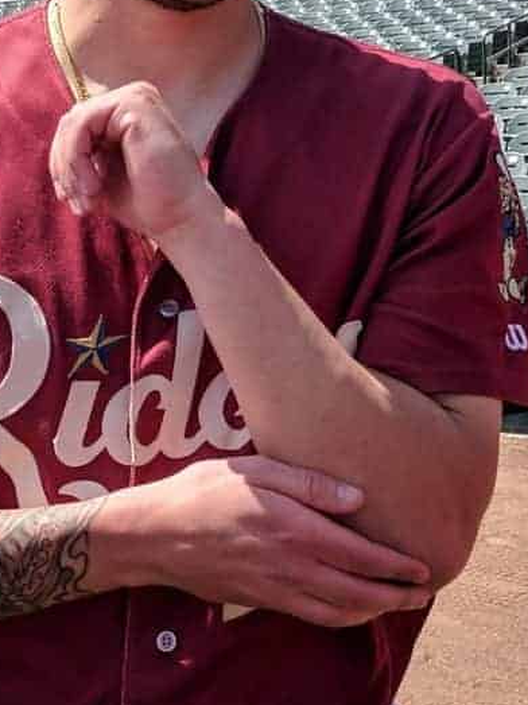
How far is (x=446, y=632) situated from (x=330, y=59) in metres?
3.27

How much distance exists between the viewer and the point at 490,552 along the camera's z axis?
5298mm

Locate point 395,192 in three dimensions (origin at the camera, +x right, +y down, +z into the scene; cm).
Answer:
(16, -19, 154)

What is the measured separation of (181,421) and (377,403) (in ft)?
0.86

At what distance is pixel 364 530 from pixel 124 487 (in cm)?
31

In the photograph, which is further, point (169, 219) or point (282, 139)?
point (282, 139)

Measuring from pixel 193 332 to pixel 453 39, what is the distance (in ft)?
47.1

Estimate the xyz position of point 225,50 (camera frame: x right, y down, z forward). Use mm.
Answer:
(-50, -388, 1642)

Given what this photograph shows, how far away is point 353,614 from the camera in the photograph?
4.68ft

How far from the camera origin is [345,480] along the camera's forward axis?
1.39 meters

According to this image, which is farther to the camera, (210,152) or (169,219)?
(210,152)

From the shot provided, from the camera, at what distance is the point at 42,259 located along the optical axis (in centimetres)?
151

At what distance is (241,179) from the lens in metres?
1.54

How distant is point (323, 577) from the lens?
1.39 m

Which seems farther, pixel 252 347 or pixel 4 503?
pixel 4 503

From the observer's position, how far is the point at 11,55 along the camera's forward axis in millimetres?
1618

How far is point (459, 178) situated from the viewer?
61.1 inches

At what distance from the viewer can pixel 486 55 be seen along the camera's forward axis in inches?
586

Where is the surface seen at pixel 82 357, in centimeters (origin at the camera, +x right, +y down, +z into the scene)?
(-22, 1, 151)

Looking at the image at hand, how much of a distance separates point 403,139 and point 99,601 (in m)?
0.67

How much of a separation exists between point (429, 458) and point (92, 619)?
44 centimetres
